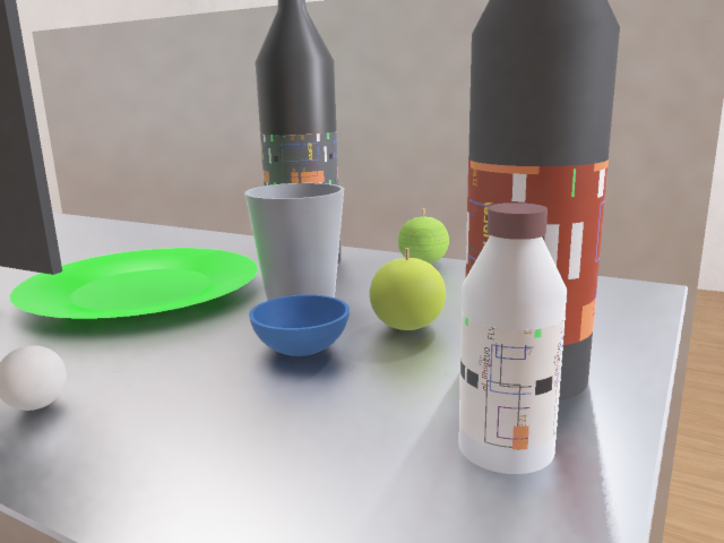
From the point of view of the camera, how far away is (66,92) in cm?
133.2

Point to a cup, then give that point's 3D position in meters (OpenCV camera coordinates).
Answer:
(296, 236), at (-0.057, -0.030, 0.539)

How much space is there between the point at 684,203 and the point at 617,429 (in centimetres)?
54.1

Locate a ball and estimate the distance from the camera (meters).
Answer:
(32, 378), 0.393 meters

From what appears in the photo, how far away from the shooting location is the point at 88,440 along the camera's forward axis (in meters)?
0.375

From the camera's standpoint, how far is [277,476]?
1.098ft

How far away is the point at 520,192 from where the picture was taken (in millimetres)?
369

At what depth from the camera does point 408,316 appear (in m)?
0.504

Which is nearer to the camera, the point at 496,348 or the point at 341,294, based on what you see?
the point at 496,348

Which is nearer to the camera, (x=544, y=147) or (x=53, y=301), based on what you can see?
(x=544, y=147)

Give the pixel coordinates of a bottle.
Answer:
(296, 101)

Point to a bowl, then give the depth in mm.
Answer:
(300, 317), 528 mm

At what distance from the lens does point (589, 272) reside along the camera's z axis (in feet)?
1.281

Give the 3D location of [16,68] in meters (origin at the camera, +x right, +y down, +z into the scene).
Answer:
(-0.219, -0.128, 0.388)

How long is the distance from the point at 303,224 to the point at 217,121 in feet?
2.276

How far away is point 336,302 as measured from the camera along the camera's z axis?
20.30 inches

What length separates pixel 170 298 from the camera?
0.618 meters

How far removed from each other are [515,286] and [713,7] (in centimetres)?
63.7

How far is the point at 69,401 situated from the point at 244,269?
276mm

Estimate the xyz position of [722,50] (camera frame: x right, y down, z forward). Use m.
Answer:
(0.435, -0.267, 0.741)
